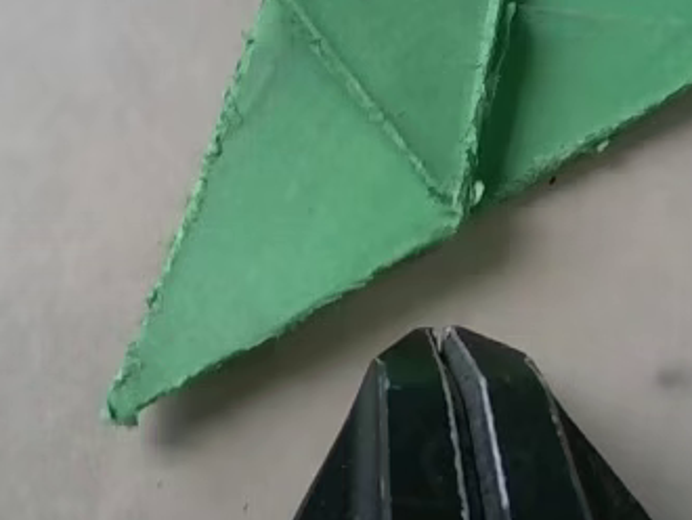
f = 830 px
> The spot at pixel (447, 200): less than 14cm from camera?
Yes.
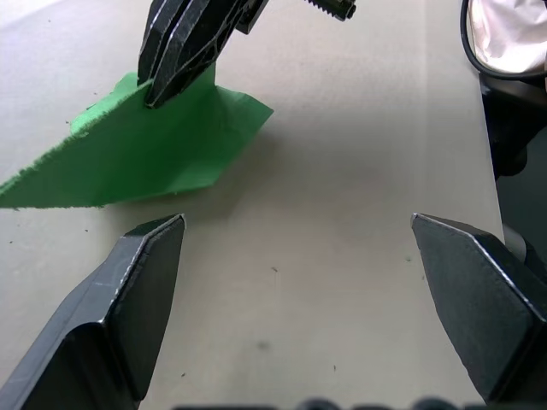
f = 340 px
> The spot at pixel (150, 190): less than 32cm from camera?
Yes.
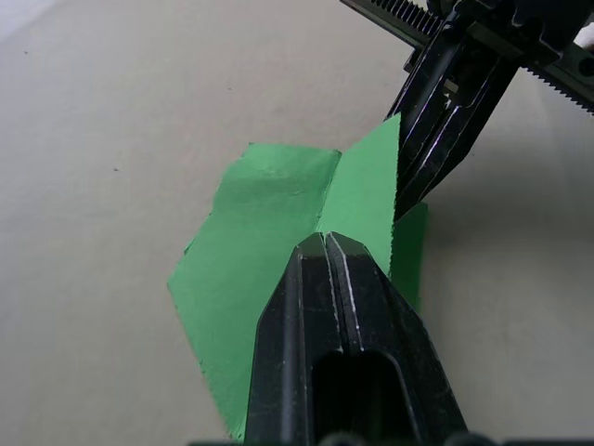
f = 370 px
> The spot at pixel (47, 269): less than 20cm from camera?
Yes.
